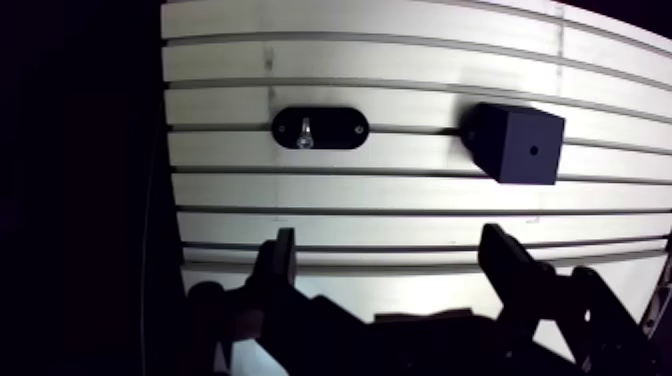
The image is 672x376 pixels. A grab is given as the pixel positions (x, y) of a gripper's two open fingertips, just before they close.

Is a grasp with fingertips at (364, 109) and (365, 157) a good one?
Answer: No

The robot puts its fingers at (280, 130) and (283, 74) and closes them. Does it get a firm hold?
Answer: No

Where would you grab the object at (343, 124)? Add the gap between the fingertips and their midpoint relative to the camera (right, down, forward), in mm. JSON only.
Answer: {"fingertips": [[305, 103], [306, 160]], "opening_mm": 61, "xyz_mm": [-16, -62, 397]}

